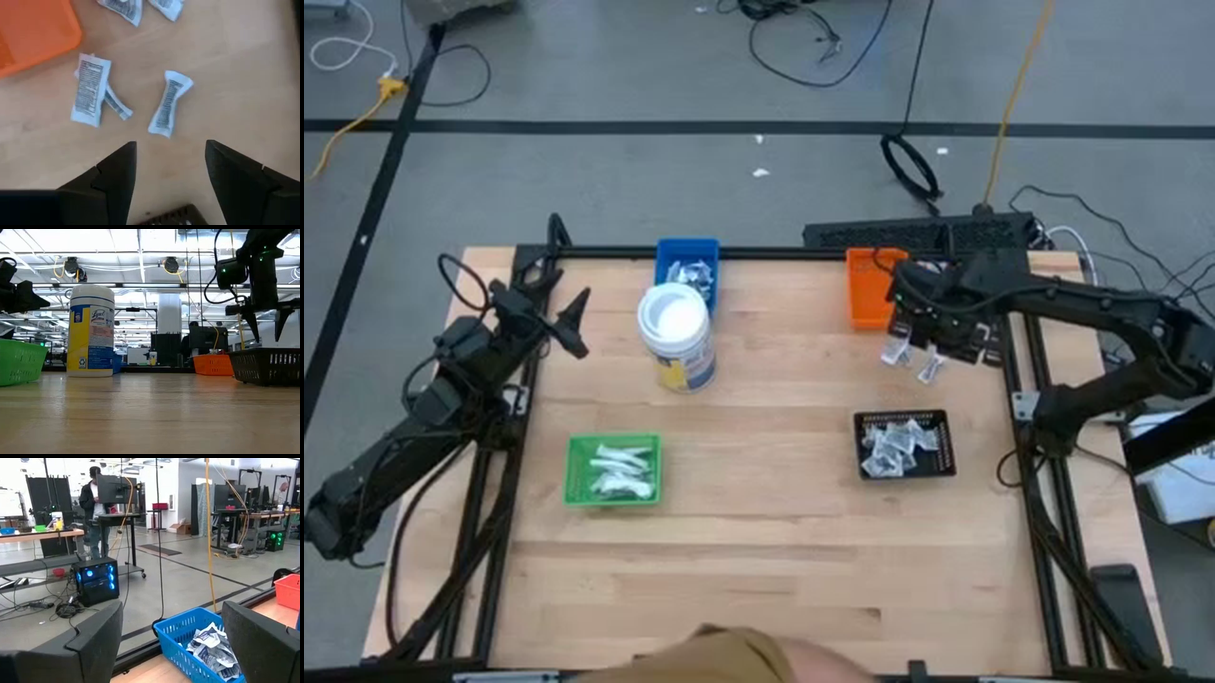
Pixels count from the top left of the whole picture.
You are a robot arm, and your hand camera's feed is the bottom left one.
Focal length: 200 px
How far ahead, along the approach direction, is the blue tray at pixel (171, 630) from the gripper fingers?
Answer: The blue tray at pixel (171, 630) is 7.8 inches ahead.
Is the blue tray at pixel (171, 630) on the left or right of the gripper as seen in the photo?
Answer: Pretty sure it's right.
